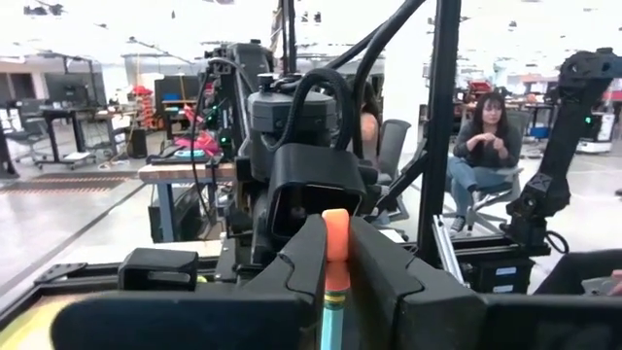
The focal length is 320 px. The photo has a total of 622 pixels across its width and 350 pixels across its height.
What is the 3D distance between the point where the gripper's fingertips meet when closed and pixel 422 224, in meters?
0.567

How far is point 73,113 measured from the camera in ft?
15.275

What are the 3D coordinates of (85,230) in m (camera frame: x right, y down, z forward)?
(-2.096, 0.490, 2.863)

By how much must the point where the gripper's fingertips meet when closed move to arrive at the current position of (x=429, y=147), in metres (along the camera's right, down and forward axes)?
(0.202, -0.075, 0.467)

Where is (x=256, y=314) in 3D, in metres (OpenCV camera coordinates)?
(-0.006, 0.015, 0.034)

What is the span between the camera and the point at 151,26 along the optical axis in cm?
435.8

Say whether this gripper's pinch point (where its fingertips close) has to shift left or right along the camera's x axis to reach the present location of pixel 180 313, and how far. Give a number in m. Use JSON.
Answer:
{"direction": "left", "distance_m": 0.025}

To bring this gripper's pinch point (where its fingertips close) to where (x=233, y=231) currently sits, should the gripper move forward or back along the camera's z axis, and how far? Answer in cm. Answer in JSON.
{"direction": "forward", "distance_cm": 47.4}

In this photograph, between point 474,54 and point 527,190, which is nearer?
point 527,190

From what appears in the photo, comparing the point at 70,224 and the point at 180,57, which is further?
the point at 180,57

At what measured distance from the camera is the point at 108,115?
4.701 metres

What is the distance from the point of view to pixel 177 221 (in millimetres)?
1742

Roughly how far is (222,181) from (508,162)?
2105 mm

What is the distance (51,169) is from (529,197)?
20.390 feet

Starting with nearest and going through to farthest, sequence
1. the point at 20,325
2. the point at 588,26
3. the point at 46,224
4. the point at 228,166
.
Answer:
1. the point at 20,325
2. the point at 228,166
3. the point at 46,224
4. the point at 588,26

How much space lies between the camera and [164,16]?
4.327m

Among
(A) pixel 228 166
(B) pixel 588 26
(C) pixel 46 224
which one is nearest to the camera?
(A) pixel 228 166

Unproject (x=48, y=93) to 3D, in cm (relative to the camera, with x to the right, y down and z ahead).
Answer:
(-387.9, -122.5, 455.5)

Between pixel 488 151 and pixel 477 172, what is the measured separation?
0.593 ft

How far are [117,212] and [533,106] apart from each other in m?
5.335

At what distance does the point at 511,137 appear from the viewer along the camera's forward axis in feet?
7.691

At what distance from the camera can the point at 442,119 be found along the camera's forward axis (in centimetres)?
55.9

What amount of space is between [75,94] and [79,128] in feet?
1.698

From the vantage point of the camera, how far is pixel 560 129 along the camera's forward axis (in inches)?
23.44

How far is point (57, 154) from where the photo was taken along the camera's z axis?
4.879 meters

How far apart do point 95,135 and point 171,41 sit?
1.981 m

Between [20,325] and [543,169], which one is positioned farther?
[543,169]
